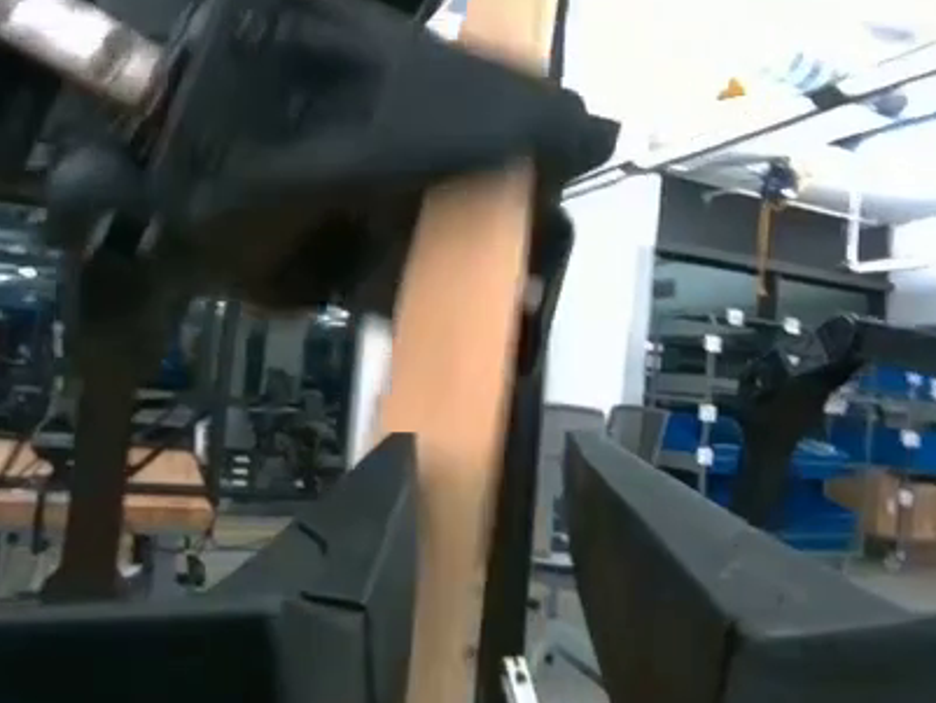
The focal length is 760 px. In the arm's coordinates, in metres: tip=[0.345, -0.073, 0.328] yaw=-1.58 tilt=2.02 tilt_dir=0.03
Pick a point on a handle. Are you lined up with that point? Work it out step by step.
Handle: at (453, 608)
Going straight down, the gripper lands at: (496, 577)
Offset right in the picture ~ -0.006 m
Offset up in the picture ~ 0.001 m
Picture right, in the arm's axes = (cos(yaw), sin(yaw)) = (cos(-1.58), sin(-1.58)) = (-0.009, -1.000)
Picture up, in the arm's axes = (-sin(yaw), cos(yaw)) = (1.000, -0.009)
Move = offset right * picture right + offset up * picture up = -0.006 * (-0.009, -1.000) + 0.001 * (1.000, -0.009) = (0.001, 0.006) m
Goal = tip + move = (0.345, -0.073) + (0.001, 0.006) = (0.346, -0.067) m
Distance to move = sqrt(0.001**2 + 0.006**2) = 0.006 m
Lined up (within 0.02 m)? 0.006 < 0.02, so yes
